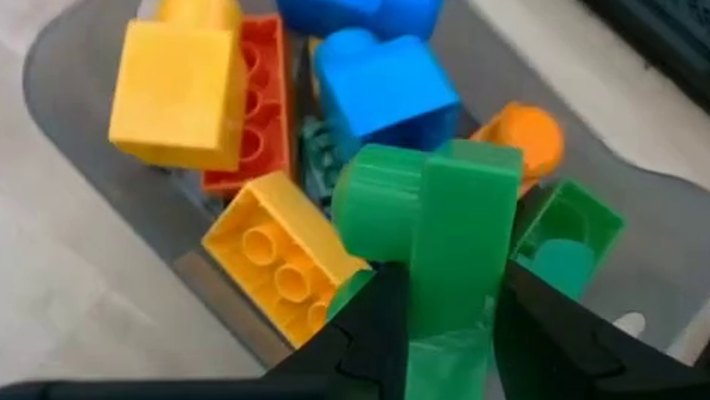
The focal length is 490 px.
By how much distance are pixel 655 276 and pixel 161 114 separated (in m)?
0.23

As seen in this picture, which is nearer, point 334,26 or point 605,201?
point 334,26

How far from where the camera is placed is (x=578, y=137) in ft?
0.76

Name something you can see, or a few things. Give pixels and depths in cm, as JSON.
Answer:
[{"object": "green block", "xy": [427, 216], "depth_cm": 9.2}]

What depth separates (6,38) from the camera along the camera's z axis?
0.753 ft

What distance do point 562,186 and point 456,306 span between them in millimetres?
107

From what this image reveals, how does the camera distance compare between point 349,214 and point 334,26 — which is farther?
point 334,26

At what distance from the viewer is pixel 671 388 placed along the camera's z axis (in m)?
0.04

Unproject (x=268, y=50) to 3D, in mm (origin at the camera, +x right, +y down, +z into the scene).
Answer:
(-32, -56, 184)

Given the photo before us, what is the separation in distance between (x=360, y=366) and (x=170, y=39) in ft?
0.42

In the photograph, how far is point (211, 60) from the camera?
5.91 inches

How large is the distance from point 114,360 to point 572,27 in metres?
0.27

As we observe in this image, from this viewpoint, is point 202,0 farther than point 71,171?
No

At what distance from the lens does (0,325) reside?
213 millimetres

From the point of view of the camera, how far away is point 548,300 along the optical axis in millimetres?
79

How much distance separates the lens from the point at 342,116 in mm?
137

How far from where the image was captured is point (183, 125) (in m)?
0.15

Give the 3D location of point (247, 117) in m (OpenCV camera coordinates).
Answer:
(-0.037, -0.029, 0.175)
